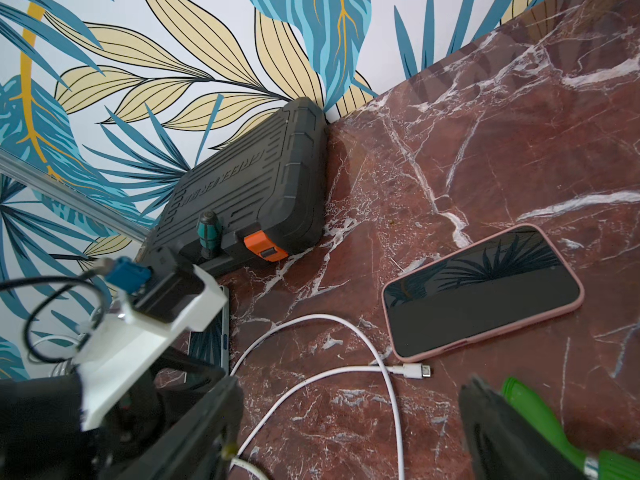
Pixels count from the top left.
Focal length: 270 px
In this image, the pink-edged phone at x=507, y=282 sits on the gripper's right.
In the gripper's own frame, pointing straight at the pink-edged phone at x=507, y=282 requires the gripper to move down.
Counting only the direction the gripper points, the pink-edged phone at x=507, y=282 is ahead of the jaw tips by 0.119 m.
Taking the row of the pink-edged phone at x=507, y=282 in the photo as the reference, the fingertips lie below it.
